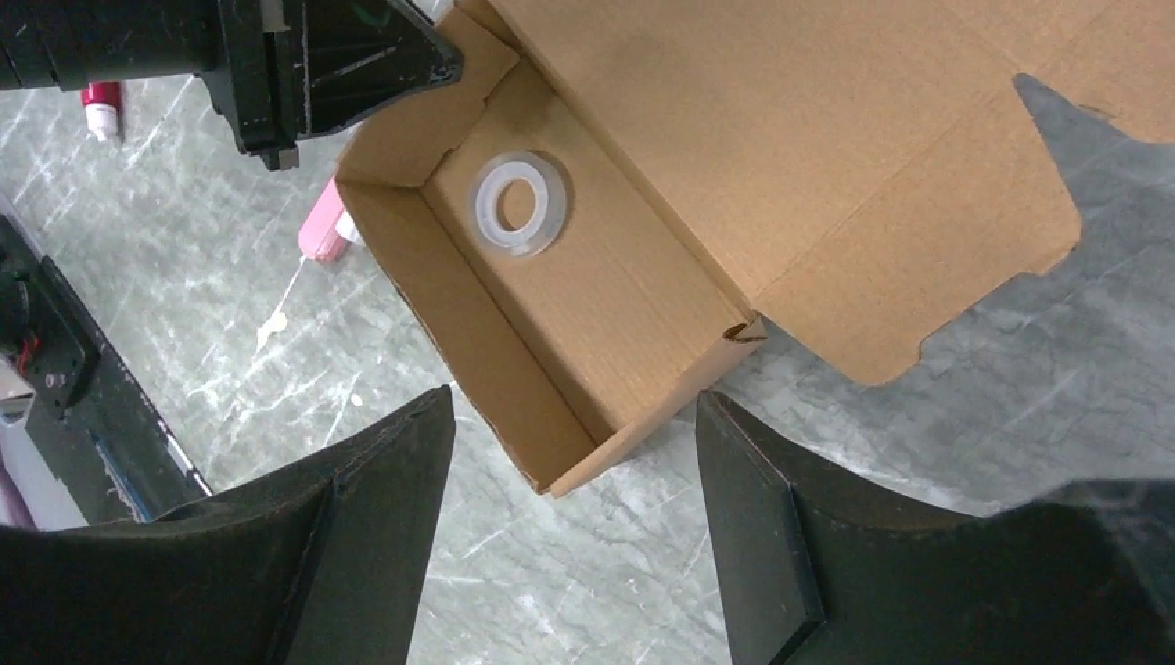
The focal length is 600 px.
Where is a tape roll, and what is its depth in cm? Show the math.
Location: (516, 166)
Endpoints: (518, 151), (518, 255)
Span in the image = 255 - 151 = 104 px
Physical span ≈ 5.0 cm
Depth = focal length × physical span / span in the image = 600 × 5.0 / 104 = 28.8 cm
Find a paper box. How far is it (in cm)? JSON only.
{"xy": [793, 144], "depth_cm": 17.8}
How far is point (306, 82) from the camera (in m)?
0.202
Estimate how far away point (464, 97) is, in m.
0.278
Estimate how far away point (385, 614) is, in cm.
10.1
